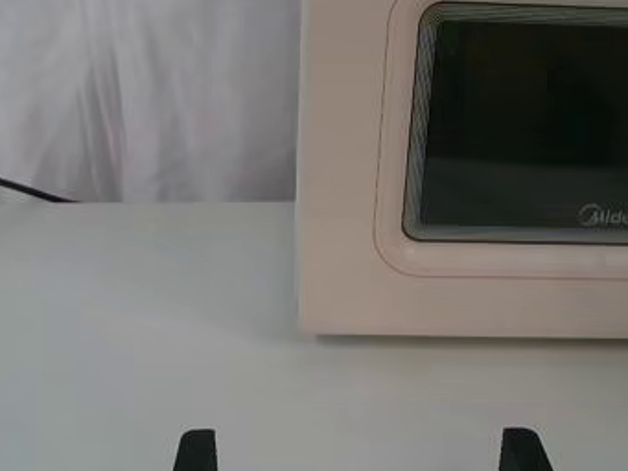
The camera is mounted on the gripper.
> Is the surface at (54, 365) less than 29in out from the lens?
yes
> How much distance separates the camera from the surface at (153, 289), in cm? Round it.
around 48cm
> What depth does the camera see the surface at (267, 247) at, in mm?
around 542mm
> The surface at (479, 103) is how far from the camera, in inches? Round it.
around 14in
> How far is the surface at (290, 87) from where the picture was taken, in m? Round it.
around 0.66m
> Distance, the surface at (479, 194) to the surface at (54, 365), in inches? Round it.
around 10in
